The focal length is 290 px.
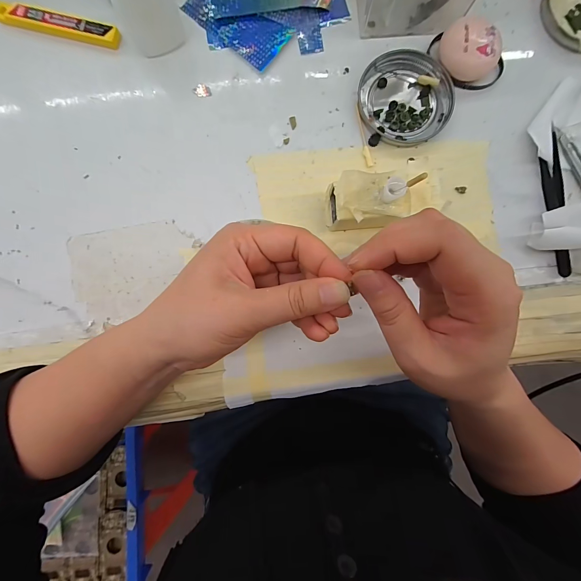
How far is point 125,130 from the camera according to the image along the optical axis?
0.250m

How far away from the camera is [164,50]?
0.823 feet

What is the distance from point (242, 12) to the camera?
25.3 centimetres

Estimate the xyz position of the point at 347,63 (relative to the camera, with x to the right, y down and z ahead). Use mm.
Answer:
(50, -197, 255)

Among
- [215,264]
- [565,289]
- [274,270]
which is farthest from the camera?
[565,289]

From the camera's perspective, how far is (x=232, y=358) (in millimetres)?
238

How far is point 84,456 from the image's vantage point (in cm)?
19.9

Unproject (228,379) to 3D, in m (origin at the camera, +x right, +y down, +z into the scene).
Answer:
(-0.050, 0.072, 0.237)

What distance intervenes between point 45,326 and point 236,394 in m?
0.168

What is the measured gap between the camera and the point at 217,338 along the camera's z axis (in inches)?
5.86

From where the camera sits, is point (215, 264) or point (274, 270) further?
point (274, 270)

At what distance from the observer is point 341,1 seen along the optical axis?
10.13 inches

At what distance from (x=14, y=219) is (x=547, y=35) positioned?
0.484m

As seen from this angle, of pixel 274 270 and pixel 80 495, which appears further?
pixel 80 495

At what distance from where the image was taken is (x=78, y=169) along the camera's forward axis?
24.7 cm

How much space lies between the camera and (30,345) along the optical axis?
243mm

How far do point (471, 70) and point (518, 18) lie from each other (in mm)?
84

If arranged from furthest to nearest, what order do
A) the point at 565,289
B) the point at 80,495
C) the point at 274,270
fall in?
the point at 80,495, the point at 565,289, the point at 274,270

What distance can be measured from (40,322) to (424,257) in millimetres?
291

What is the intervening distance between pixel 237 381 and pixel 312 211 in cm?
15.4

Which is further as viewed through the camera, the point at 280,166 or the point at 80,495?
the point at 80,495

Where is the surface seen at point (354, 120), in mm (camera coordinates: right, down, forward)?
(55, -146, 253)

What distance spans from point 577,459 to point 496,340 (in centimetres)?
21.6
